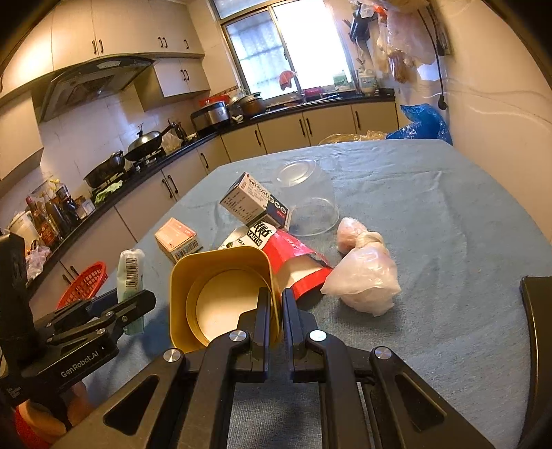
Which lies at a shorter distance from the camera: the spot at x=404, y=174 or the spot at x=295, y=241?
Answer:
The spot at x=295, y=241.
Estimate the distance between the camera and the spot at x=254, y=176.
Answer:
About 46.3 centimeters.
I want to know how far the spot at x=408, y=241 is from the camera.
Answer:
About 18.4 centimeters.
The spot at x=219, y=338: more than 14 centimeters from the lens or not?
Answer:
No.
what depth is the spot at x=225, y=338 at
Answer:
About 7.2 centimeters.
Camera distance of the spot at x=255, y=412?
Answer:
About 10.4 centimeters.
